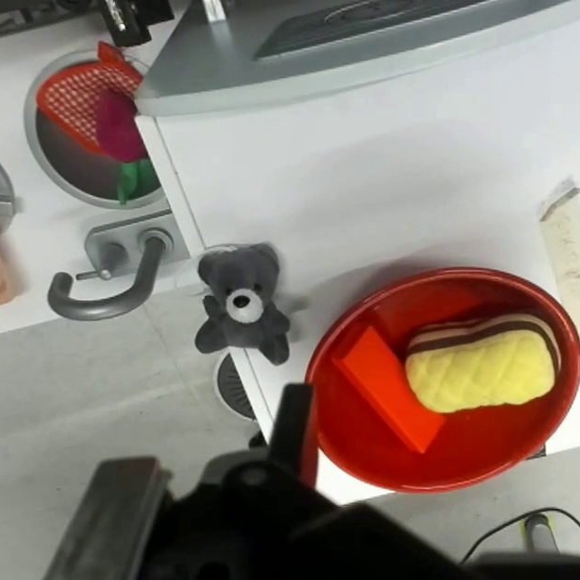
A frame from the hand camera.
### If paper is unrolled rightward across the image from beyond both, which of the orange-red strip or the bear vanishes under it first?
The bear

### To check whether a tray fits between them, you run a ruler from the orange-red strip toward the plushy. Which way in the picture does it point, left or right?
Right

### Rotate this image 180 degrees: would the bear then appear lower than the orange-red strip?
Yes

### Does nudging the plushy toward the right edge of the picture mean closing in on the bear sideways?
No

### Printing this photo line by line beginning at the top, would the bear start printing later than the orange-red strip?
No

